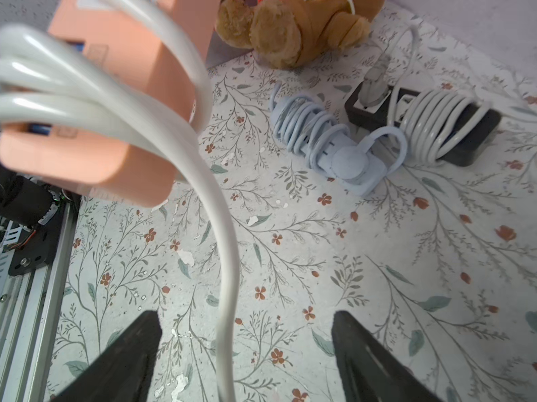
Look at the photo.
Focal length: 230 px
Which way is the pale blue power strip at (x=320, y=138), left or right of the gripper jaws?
right

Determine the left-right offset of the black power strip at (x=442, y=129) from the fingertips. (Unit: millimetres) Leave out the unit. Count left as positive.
-209

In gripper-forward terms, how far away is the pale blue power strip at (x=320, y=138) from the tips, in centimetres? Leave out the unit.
21.0

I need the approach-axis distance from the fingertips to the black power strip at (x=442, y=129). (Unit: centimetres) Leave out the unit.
18.5

